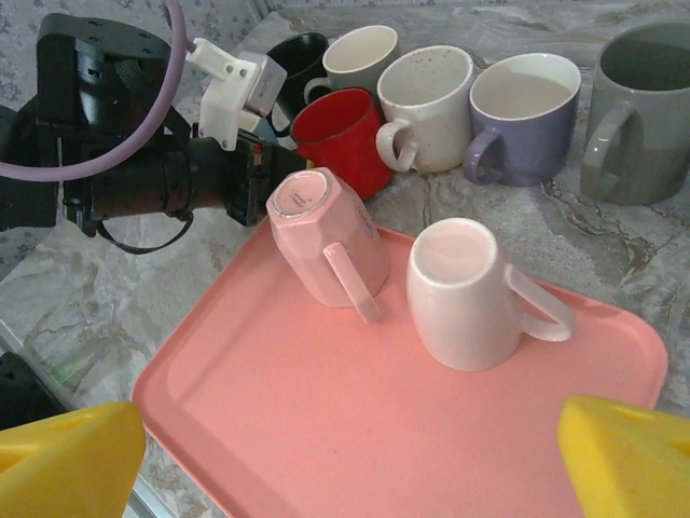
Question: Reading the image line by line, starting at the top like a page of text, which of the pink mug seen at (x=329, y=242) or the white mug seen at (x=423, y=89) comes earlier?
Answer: the white mug

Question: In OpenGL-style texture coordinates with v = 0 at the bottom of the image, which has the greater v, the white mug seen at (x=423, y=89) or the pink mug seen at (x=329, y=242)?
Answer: the white mug

